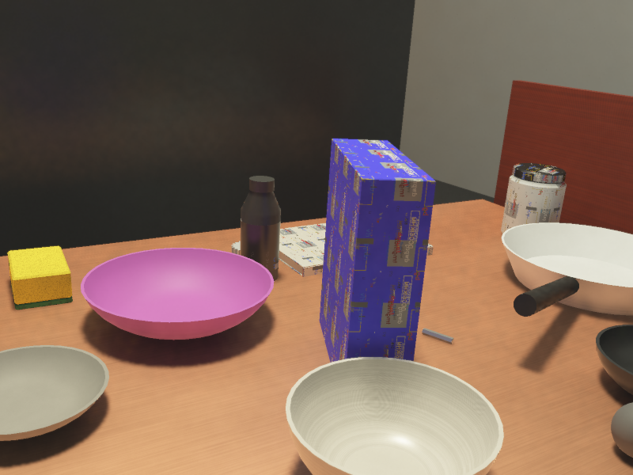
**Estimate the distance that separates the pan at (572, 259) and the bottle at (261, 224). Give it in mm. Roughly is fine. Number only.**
465

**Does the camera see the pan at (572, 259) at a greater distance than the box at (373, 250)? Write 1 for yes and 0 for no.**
1

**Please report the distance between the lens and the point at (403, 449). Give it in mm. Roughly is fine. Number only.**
479

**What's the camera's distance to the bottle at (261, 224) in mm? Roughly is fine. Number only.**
745

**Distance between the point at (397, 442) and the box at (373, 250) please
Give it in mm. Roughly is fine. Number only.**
147

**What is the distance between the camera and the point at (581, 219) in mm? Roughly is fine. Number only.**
1088

